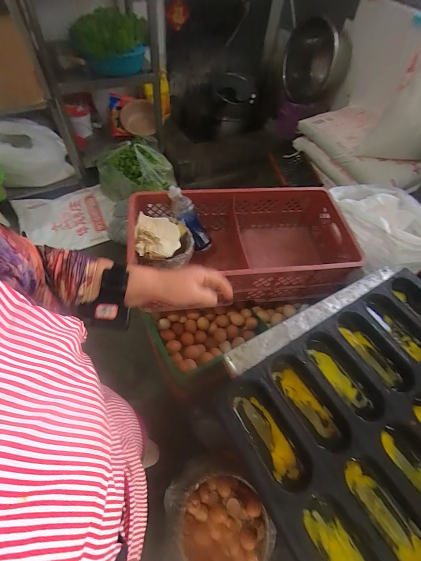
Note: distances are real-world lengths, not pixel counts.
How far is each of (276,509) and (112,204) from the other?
1.781 metres

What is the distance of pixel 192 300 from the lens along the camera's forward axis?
415 millimetres

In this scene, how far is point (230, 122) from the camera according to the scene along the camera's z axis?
2031mm

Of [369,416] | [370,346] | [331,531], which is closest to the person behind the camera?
[331,531]

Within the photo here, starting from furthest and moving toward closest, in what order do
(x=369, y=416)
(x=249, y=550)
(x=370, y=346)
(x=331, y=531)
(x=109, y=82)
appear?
(x=109, y=82) → (x=249, y=550) → (x=370, y=346) → (x=369, y=416) → (x=331, y=531)

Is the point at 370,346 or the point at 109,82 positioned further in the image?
the point at 109,82

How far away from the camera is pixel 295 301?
0.899m

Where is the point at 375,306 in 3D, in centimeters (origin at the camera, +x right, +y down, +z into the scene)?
(40.3, 6.3, 64.9)

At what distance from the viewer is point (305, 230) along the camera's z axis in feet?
3.373

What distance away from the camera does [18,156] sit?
1.396 metres

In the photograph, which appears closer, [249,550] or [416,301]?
[416,301]

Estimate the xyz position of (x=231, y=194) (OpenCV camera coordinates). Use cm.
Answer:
(6.8, -28.2, 87.4)

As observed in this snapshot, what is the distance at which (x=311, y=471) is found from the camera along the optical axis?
43.5 centimetres

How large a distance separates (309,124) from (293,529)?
2.050m

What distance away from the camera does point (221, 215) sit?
3.094 feet

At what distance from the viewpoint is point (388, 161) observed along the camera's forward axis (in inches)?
57.55

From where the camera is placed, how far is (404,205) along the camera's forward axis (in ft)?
3.147

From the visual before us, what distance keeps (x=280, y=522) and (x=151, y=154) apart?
163.5 centimetres

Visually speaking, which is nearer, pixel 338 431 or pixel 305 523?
pixel 305 523

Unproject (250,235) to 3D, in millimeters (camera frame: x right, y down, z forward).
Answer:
(149, -168, 982)

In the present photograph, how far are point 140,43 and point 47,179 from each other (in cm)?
86.3

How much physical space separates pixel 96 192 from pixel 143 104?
24.49 inches

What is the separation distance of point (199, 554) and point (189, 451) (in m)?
0.301
